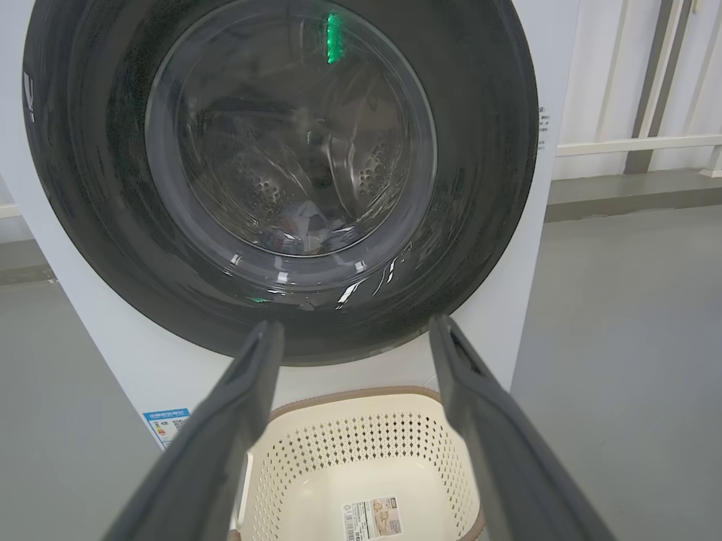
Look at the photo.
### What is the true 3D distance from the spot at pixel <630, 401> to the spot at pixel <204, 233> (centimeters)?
69.4

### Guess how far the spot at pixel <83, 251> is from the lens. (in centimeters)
34.6

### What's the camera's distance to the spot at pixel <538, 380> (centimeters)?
64.6

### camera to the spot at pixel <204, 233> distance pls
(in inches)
16.1

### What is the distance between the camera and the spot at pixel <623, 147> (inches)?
49.1

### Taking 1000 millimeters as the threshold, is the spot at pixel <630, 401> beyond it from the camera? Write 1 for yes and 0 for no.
0

